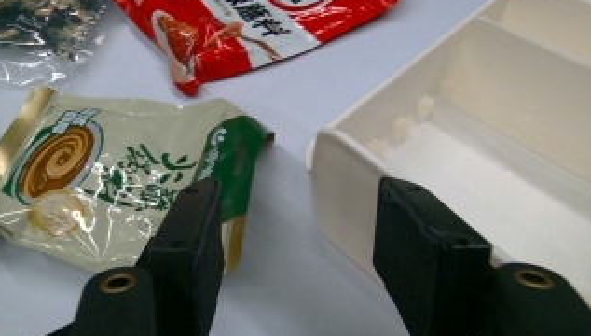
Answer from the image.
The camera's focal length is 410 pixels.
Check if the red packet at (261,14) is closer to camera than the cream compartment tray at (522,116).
No.

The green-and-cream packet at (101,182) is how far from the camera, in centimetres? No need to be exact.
22 centimetres.

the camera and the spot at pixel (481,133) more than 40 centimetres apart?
No.

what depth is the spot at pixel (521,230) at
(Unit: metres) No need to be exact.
0.22 metres.

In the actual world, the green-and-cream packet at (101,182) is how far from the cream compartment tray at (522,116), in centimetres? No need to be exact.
25 centimetres.

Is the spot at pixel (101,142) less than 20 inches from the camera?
Yes.

